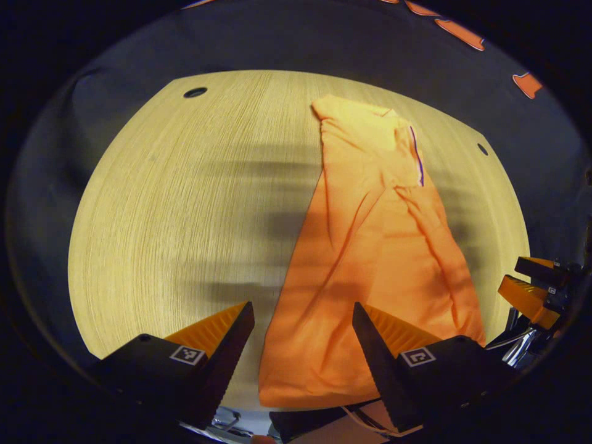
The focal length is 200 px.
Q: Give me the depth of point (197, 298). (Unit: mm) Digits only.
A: 190
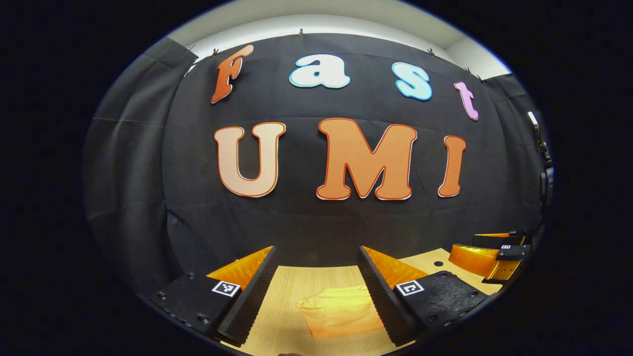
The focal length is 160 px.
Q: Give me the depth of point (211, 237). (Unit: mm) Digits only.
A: 568
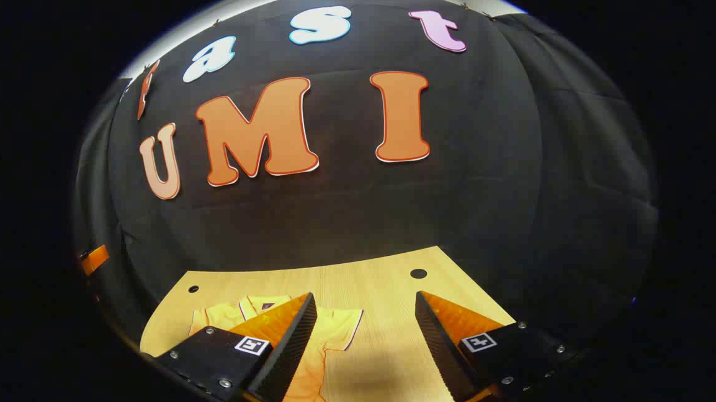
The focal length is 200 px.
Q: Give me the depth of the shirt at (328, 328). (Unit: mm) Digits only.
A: 380
